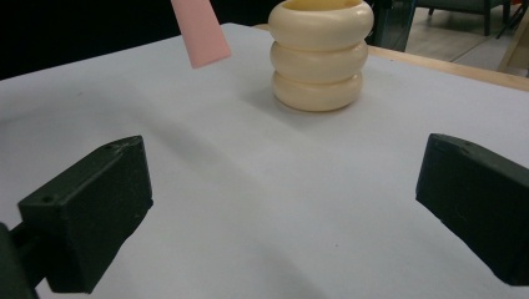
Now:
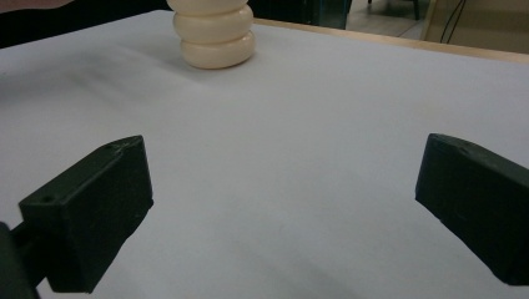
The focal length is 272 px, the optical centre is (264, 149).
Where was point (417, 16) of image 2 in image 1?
[487, 32]
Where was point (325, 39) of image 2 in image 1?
[437, 78]
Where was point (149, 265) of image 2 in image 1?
out of view
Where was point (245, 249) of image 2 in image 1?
out of view
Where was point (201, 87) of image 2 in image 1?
[299, 139]
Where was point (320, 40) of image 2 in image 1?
[431, 79]
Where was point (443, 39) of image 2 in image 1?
out of view
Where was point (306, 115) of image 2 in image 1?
hidden
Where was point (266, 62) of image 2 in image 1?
[372, 108]
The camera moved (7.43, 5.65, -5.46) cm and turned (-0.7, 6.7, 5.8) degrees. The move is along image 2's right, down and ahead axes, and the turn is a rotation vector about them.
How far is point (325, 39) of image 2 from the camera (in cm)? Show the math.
In image 1: (437, 78)
Lens distortion: small
Without the rotation = (437, 78) rotated by (0.7, -6.7, -5.8) degrees = (388, 64)
Shift in x = 388 - 325 = 63 px
Pixels from centre = 388 - 264 = 124 px
Depth = (focal length × move right - pixels from centre × move ahead) / shift = (272 × 7.43 - 124 × (-5.46)) / 63 = (2020.96 - (-677.04)) / 63 = 2698 / 63 = 42.8 cm
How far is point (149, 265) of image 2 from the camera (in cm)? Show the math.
In image 1: out of view, so can't triangulate
Estimated depth ≈ 14.6 cm
